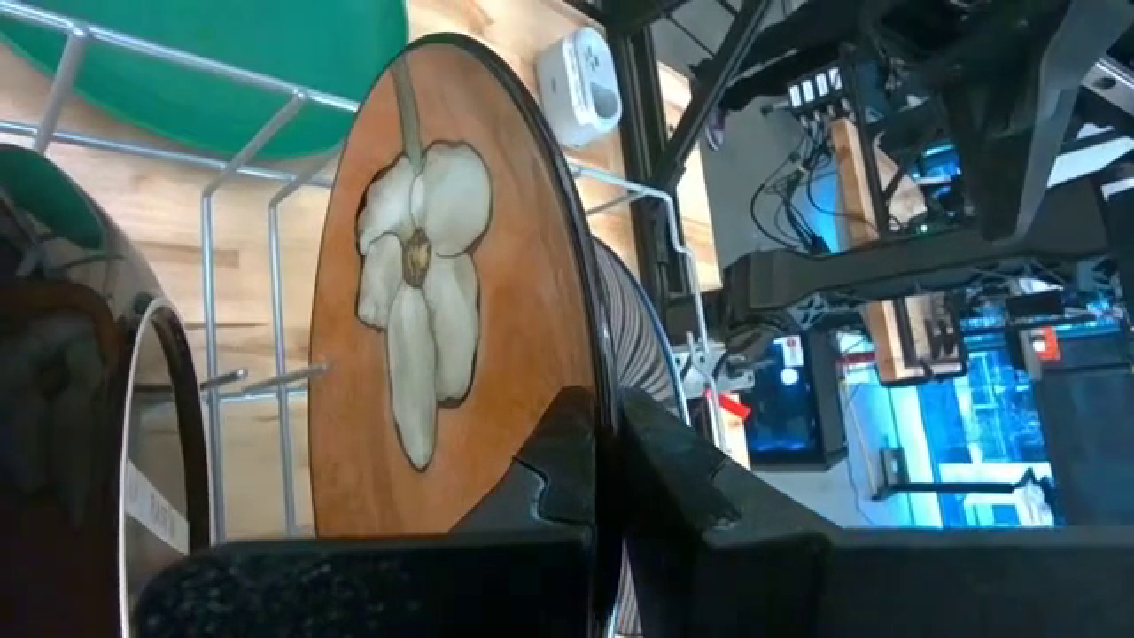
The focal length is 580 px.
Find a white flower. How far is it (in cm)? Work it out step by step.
Location: (422, 220)
Edge pixels: (402, 444), (431, 147)
Span in pixels = √((431 - 402)² + (444 - 147)²) = 298 px
Real span ≈ 8.1 cm
Distance from the camera = focal length × real span / span in pixels = 580 × 8.1 / 298 = 15.8 cm
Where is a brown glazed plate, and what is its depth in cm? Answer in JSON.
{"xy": [458, 321], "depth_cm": 14.1}
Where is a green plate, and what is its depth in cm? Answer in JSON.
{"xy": [321, 45], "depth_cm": 39.2}
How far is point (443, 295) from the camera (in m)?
0.15
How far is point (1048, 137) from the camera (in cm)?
18.8
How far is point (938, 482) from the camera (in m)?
3.50
